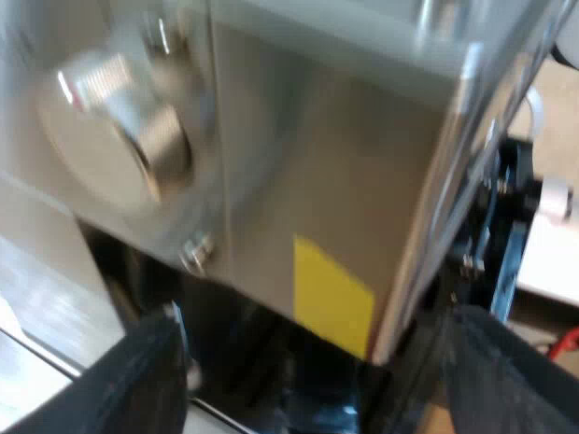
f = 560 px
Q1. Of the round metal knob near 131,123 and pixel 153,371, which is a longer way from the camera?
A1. The round metal knob near 131,123.

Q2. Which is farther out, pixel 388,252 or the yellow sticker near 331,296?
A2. The yellow sticker near 331,296.

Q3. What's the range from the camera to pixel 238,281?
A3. 187 millimeters.

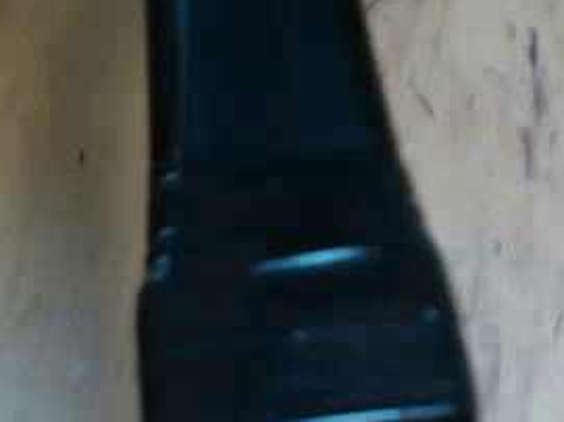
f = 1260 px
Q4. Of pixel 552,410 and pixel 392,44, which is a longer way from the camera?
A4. Pixel 392,44.

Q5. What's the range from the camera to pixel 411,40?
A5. 324 millimeters.

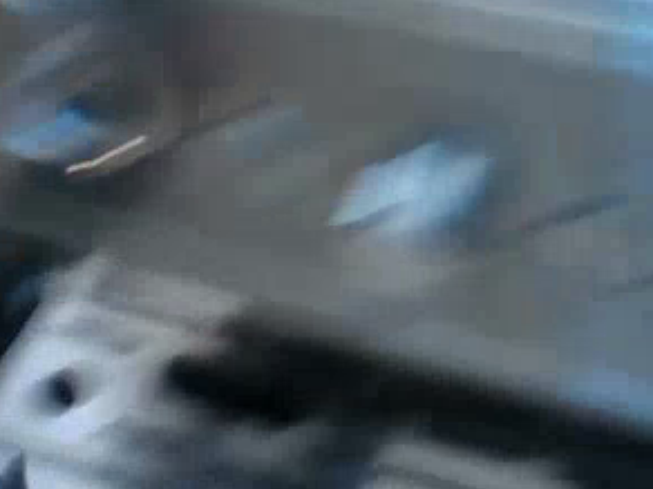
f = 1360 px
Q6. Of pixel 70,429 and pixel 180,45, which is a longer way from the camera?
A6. Pixel 70,429.

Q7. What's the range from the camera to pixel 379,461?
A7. 436 millimeters.

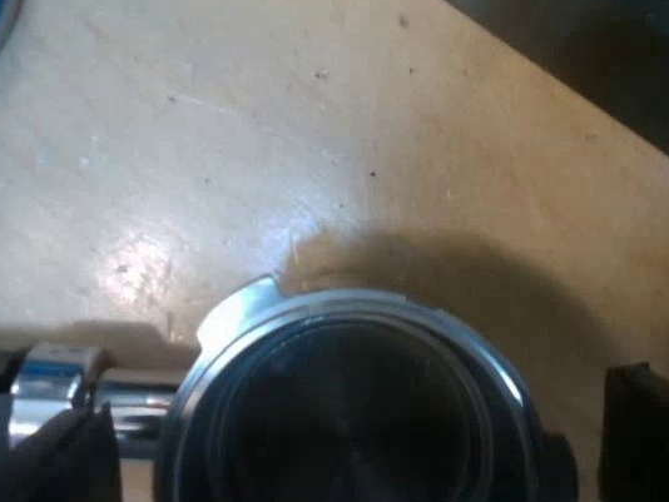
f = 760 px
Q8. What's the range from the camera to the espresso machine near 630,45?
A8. 135 millimeters.

